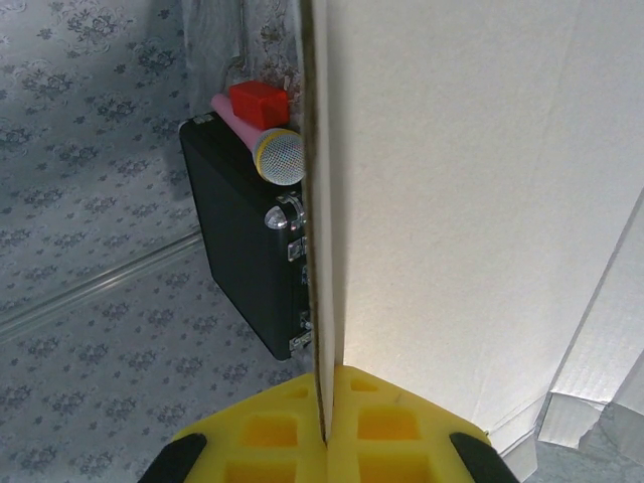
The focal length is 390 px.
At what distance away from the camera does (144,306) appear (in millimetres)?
786

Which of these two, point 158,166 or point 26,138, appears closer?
point 26,138

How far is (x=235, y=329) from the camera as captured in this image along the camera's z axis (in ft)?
2.613

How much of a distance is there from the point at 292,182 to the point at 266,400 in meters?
0.307

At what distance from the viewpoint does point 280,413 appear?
2.82 inches

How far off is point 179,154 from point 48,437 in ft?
1.699

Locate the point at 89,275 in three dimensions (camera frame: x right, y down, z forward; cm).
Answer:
(-46.0, 6.5, 76.5)

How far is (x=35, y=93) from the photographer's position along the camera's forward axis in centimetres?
44.9

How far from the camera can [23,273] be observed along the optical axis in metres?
0.657

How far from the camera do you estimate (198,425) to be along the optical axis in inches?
2.66

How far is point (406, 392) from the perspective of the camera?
0.077 meters

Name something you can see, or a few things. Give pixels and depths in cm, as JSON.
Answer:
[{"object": "red block", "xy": [260, 100], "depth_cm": 35.5}, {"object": "pink microphone", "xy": [263, 141], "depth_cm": 35.6}]

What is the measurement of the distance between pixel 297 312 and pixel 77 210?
41.0 cm

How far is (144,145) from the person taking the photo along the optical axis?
0.604m

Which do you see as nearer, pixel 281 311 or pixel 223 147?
pixel 223 147

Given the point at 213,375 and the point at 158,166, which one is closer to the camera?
the point at 158,166

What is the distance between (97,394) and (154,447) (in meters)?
0.143

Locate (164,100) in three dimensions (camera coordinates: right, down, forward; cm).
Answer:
(-22.9, -20.4, 56.3)
